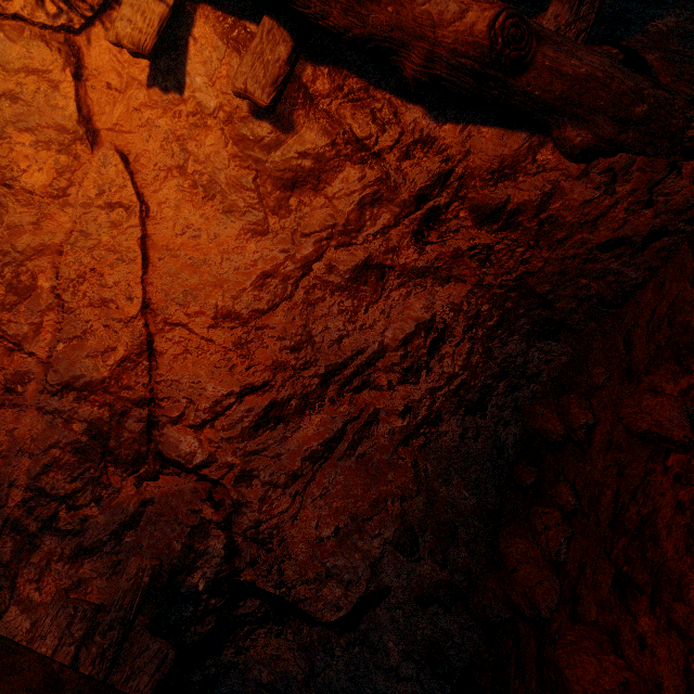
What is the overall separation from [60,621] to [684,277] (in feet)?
11.4

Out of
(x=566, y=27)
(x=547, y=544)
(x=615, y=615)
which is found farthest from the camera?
(x=566, y=27)

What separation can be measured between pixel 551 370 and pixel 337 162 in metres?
1.80

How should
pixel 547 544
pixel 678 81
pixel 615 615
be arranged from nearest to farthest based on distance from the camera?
pixel 615 615 → pixel 547 544 → pixel 678 81

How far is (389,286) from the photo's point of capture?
2.21 metres

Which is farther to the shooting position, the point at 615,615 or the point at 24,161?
the point at 24,161

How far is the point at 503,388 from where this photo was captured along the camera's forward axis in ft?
7.27

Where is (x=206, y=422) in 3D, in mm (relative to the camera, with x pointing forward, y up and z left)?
(2041, -443, 826)

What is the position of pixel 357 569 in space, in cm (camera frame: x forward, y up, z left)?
(201, -129, -6)

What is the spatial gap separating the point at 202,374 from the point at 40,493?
124cm

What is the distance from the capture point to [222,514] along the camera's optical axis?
2.10 m

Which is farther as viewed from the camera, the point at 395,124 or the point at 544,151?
the point at 395,124

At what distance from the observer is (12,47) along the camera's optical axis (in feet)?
6.72

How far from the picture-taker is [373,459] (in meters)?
2.21

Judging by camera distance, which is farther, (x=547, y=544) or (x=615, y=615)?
(x=547, y=544)

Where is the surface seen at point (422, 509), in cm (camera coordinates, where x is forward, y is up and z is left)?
(202, -94, -44)

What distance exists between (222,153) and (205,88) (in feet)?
1.11

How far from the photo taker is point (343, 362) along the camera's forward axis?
2.23 metres

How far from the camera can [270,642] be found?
2117 millimetres

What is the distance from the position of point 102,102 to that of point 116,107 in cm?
9

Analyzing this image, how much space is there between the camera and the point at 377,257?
217cm

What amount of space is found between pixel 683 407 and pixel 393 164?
171cm

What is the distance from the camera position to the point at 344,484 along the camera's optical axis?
2.17m
